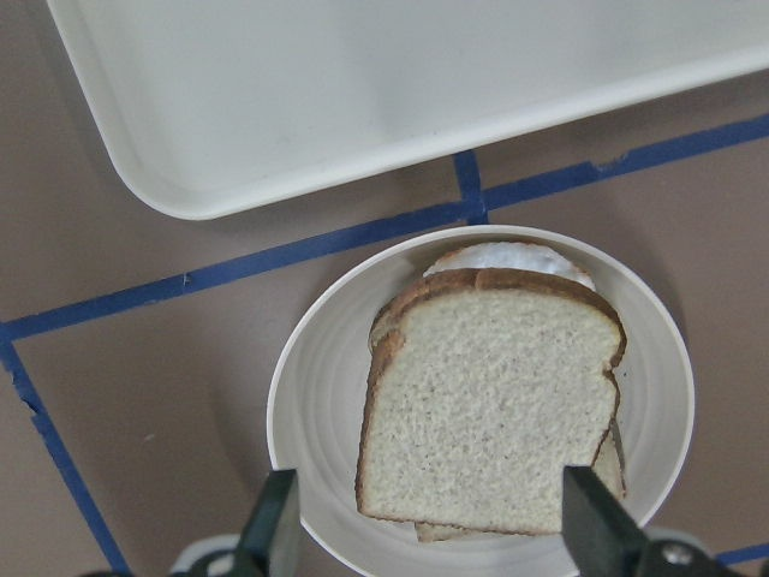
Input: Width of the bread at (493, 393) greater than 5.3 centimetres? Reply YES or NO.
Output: YES
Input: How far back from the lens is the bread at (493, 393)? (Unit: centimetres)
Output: 23.3
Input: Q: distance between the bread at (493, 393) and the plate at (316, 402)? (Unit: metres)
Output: 0.088
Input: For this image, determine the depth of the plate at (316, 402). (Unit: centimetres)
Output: 27.0
